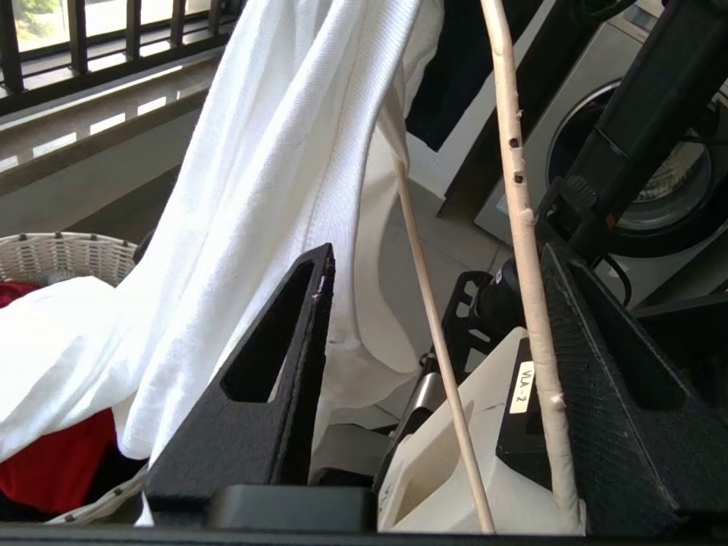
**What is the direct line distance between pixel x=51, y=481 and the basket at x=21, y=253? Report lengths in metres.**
0.319 metres

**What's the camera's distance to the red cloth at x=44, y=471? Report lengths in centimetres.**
54.7 centimetres

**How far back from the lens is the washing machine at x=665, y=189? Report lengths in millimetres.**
1337 millimetres

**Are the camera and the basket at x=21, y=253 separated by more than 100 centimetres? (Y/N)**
N

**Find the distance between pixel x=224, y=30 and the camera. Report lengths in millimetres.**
1339 millimetres

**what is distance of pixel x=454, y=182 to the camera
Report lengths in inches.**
62.7 inches

